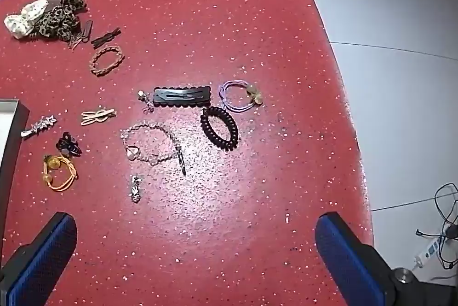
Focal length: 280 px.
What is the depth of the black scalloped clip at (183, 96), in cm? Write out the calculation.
True span ≈ 8.1 cm
Opposite edges: (152, 97), (210, 96)
Apparent span = sqrt((210 - 152)^2 + (97 - 96)^2) = 58 px
Depth = focal length * true span / apparent span = 280 * 8.1 / 58 = 39.1 cm
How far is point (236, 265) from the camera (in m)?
0.310
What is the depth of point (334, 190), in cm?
33.8
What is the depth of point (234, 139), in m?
0.363
